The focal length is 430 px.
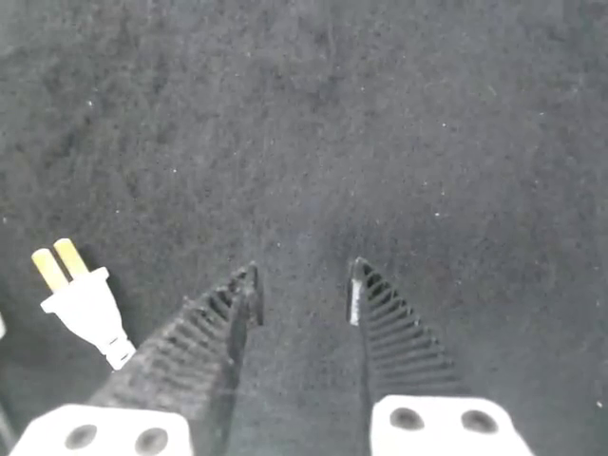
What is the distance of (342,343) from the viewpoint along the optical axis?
159 mm

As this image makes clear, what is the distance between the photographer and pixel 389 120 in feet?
0.508

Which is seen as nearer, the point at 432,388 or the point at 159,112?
the point at 432,388

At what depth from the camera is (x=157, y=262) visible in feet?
0.520

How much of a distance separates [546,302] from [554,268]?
0.013 metres

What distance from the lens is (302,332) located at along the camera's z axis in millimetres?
159

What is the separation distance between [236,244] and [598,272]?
0.132m

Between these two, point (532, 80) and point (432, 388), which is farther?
point (532, 80)

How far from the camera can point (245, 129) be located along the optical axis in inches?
6.12

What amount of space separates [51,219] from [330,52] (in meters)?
0.117

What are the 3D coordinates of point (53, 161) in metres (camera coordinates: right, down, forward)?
(-0.089, -0.022, 0.157)

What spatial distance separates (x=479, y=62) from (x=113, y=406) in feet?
0.499

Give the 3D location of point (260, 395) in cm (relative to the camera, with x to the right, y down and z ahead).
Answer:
(-1.4, 6.5, 16.1)

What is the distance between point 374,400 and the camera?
0.080 meters

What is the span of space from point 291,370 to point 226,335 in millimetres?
70

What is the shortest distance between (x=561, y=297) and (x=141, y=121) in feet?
0.541

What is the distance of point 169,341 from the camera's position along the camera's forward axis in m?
0.095

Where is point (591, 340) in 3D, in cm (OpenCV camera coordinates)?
(10.7, 4.3, 15.8)

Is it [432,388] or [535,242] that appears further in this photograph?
[535,242]

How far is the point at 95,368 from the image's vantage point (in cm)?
16.1

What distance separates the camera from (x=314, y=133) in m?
0.155
